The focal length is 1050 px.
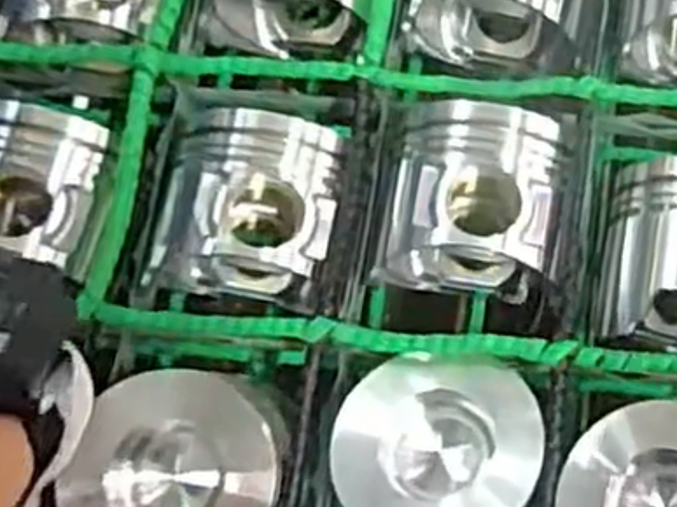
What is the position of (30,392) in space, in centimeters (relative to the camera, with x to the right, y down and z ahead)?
(-11.2, 5.3, 44.4)

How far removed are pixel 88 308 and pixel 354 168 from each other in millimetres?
160

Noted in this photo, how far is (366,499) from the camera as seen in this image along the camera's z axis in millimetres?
559

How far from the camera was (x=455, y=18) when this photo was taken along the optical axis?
67.8 cm

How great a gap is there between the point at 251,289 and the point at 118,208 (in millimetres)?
89

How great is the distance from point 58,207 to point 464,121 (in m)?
0.24

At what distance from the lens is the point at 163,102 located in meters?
0.70

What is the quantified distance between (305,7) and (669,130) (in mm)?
271

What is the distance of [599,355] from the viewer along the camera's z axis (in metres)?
0.54

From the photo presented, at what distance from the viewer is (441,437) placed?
22.89 inches

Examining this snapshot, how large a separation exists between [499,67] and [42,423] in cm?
36.3

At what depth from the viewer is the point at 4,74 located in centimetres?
73.6

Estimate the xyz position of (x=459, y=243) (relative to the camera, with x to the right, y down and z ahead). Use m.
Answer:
(0.067, -0.005, 0.583)

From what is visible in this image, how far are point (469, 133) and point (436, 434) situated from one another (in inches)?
6.73

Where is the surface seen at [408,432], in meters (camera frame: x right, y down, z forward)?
(0.039, 0.098, 0.580)

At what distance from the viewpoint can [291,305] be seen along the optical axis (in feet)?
2.20

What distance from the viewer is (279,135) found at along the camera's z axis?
640 mm

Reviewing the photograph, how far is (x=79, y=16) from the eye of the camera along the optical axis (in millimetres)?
707
